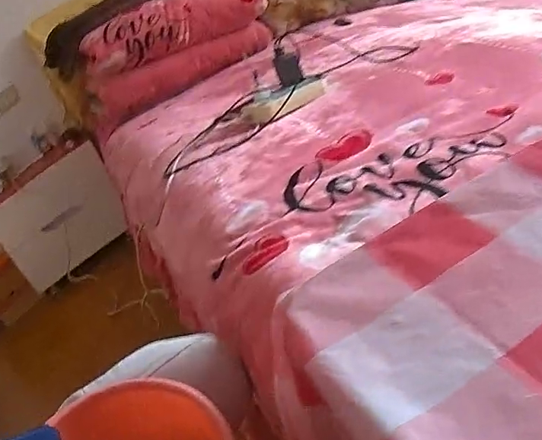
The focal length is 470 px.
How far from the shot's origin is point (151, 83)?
1504 millimetres

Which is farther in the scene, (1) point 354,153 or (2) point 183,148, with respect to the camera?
(2) point 183,148

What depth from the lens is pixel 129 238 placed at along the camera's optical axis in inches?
73.58

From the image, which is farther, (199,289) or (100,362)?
(100,362)

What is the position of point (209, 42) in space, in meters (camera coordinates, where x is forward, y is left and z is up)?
(1.555, 0.224, 0.629)

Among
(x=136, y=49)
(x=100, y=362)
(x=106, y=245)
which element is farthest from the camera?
(x=106, y=245)

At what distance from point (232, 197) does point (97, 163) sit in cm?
124.4

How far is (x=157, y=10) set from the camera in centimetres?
145.9

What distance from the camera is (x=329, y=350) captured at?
0.671ft

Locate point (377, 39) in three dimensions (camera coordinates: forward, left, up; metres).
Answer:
(1.170, -0.265, 0.495)

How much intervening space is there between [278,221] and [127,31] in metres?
1.216

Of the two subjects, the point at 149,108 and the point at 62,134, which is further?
the point at 62,134

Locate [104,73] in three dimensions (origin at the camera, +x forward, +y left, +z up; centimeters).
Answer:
(145.6, 55.7, 51.0)

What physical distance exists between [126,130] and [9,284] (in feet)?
2.776

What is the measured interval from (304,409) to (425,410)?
0.347 ft

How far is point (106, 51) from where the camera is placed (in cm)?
140.5

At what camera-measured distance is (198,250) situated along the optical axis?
1.956 ft

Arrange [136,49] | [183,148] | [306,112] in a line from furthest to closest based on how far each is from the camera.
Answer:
[136,49]
[183,148]
[306,112]

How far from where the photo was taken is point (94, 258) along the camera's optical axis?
185.5 cm

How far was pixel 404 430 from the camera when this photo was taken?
15.4cm

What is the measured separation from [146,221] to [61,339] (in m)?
0.843

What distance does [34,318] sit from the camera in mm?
1690

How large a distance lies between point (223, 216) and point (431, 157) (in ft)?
0.853
